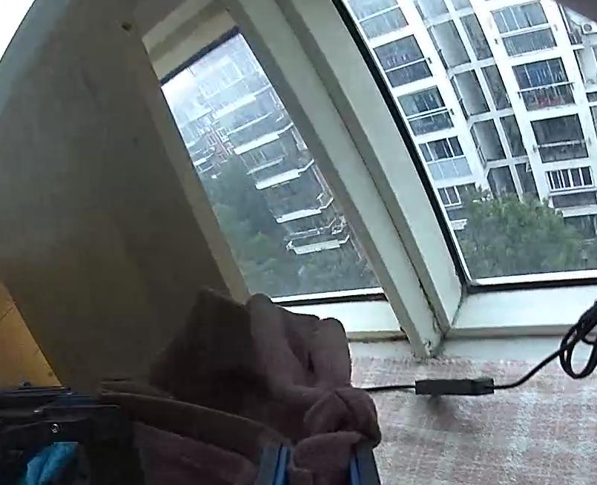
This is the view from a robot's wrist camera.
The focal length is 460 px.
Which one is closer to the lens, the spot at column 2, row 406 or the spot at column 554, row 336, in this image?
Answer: The spot at column 2, row 406
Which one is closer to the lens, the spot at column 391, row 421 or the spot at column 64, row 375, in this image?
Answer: The spot at column 391, row 421
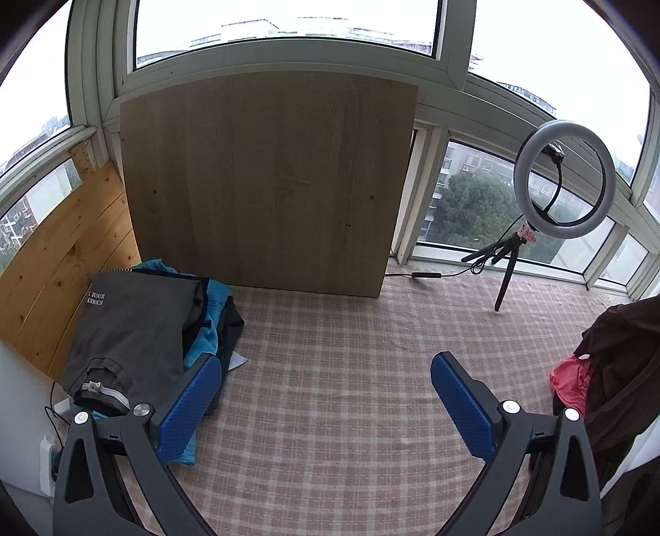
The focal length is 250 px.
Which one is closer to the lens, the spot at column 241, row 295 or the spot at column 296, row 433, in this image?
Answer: The spot at column 296, row 433
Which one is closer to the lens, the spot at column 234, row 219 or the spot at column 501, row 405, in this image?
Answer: The spot at column 501, row 405
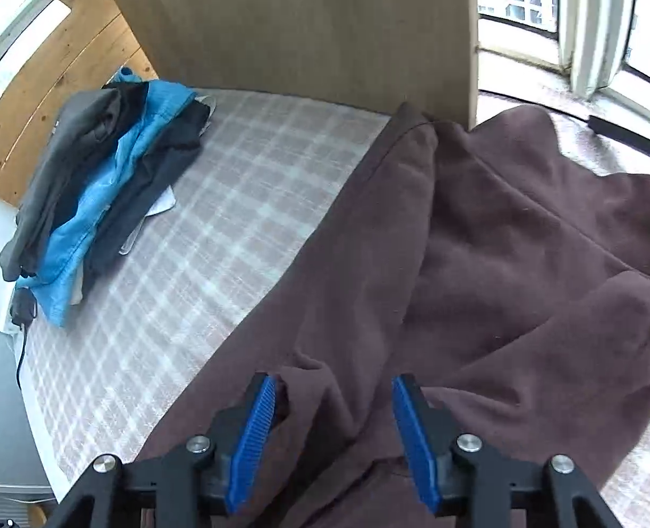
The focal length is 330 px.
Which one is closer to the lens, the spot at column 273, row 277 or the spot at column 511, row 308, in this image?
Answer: The spot at column 511, row 308
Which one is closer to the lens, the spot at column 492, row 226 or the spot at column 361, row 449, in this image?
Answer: The spot at column 361, row 449
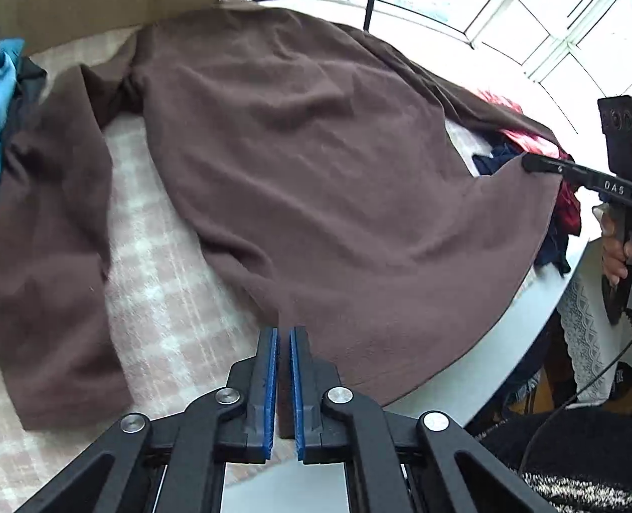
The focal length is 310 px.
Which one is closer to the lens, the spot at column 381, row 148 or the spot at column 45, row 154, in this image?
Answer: The spot at column 45, row 154
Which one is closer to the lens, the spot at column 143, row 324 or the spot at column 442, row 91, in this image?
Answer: The spot at column 143, row 324
